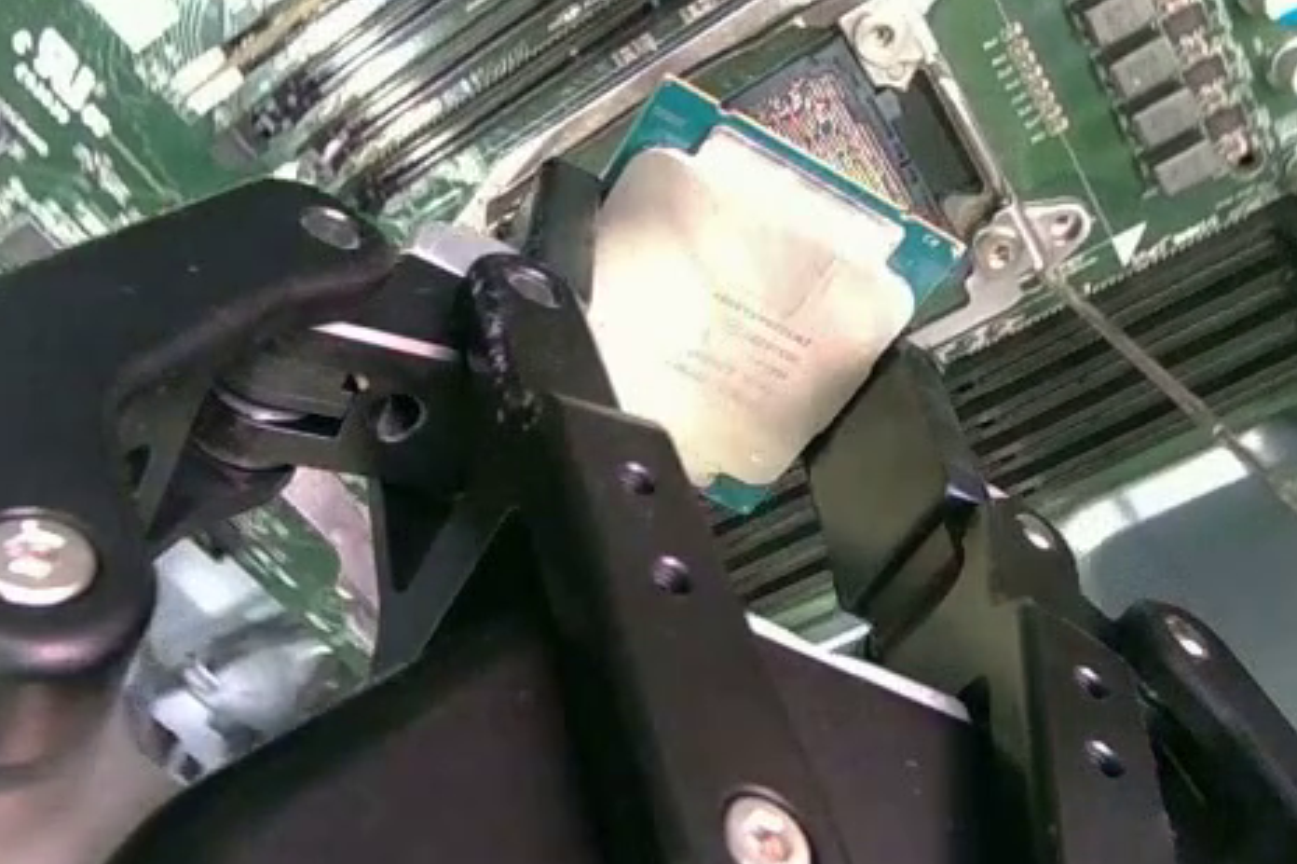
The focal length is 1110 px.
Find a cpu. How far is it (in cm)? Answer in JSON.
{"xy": [753, 294], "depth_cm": 14.3}
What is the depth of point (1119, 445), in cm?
22.7
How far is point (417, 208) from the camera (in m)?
0.206
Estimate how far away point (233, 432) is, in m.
0.099
